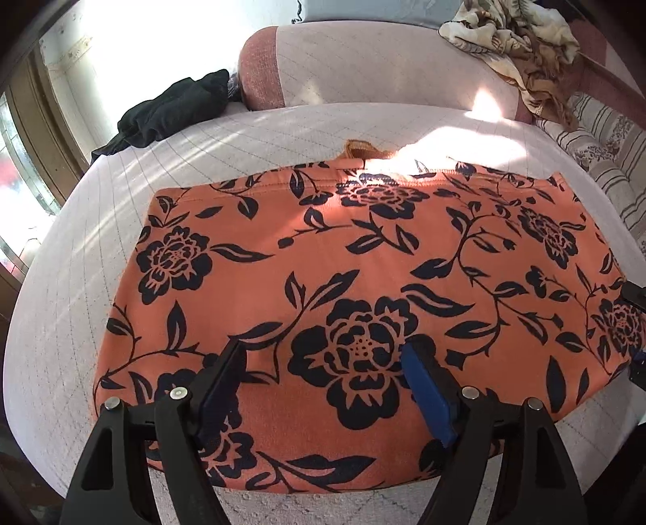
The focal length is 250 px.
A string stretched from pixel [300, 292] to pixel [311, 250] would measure 3.1 cm.
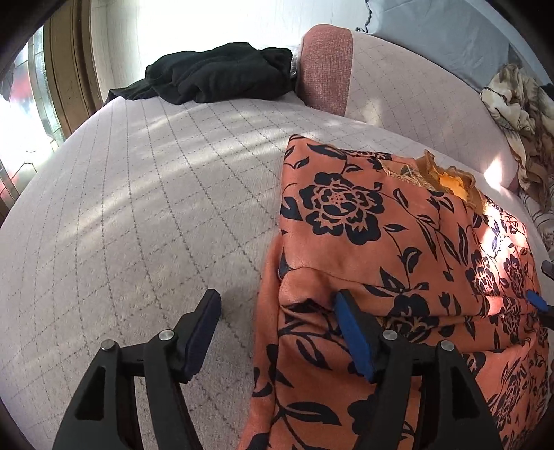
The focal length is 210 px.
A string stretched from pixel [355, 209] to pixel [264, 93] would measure 28.9 cm.
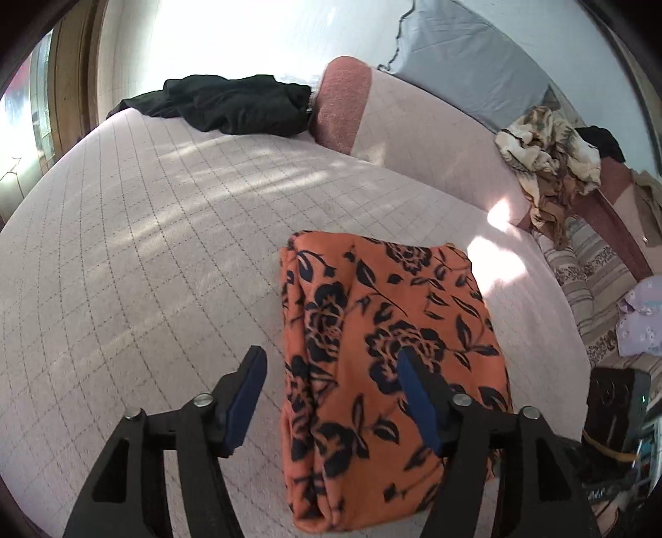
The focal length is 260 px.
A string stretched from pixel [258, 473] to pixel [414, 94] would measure 74.2 cm.
